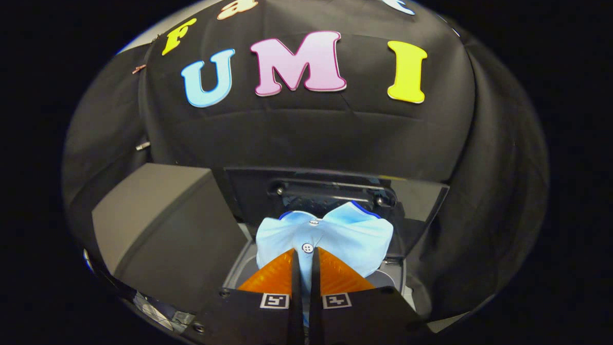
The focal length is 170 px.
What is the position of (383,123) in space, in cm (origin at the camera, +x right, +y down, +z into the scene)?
(29.7, -21.8, 56.7)

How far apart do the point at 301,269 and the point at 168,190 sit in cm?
28.6

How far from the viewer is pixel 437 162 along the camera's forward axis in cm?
59.6

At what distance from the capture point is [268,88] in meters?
0.561

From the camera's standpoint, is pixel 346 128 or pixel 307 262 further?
pixel 346 128

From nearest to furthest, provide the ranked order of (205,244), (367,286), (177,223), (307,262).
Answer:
(367,286)
(307,262)
(177,223)
(205,244)

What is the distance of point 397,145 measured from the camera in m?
0.604

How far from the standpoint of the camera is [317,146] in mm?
679

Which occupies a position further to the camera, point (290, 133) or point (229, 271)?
point (290, 133)

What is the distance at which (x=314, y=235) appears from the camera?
15.3 cm

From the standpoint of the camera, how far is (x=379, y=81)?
471mm

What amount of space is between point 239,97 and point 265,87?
0.132 metres

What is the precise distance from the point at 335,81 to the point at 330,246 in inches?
23.24

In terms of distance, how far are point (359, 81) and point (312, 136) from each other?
31.6 centimetres

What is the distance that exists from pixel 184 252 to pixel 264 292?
0.261m

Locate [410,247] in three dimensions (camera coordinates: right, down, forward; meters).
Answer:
(0.232, 0.189, 0.278)

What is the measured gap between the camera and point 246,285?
74 mm

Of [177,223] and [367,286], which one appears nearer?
[367,286]

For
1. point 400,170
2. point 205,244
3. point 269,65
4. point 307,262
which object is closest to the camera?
point 307,262

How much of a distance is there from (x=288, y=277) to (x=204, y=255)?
11.50 inches

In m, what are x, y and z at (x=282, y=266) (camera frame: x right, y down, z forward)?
(-0.018, 0.081, 0.104)

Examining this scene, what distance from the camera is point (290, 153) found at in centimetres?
72.1

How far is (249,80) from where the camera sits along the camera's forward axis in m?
0.547
